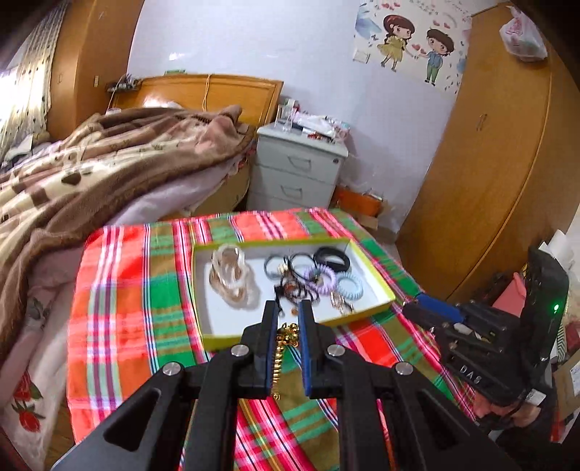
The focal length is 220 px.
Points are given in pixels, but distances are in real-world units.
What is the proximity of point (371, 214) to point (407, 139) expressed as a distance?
0.562m

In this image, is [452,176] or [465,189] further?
[452,176]

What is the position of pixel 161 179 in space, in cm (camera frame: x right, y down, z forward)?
(-33.2, -18.6, 50.2)

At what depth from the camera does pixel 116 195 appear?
1.334ft

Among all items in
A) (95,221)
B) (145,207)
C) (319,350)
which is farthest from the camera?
(145,207)

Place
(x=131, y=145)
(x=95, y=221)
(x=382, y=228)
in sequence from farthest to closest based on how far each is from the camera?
(x=382, y=228)
(x=131, y=145)
(x=95, y=221)

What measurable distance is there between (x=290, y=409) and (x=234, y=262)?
0.205m

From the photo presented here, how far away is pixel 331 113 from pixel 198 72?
0.988 meters

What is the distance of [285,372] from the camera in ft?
0.732

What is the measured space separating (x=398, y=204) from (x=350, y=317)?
4.475 feet

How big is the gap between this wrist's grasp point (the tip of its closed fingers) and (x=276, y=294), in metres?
0.172

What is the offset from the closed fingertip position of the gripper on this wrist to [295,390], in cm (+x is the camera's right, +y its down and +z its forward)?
(1.0, 11.9, 7.8)

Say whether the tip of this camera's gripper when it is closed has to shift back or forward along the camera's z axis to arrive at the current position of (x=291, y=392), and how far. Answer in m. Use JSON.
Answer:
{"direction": "forward", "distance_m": 0.075}

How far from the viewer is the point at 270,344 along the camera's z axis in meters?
0.082

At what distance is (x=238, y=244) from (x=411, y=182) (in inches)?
54.53

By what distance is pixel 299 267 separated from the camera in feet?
1.189

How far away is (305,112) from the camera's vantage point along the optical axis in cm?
118.8

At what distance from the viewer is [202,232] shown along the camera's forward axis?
1.198ft

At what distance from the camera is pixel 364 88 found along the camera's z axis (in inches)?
40.26

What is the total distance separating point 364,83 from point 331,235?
1173 mm

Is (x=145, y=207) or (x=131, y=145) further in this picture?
(x=131, y=145)

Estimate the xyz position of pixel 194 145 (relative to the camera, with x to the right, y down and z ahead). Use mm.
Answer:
(-400, -453, 834)

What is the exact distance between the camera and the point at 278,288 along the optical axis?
0.986 ft

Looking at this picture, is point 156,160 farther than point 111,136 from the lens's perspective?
No

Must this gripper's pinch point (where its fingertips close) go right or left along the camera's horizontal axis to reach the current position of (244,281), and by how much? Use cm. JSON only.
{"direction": "left", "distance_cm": 5.0}

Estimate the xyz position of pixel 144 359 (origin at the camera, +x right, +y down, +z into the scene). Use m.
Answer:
(-0.157, 0.121, 0.187)

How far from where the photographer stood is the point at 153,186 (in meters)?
0.485
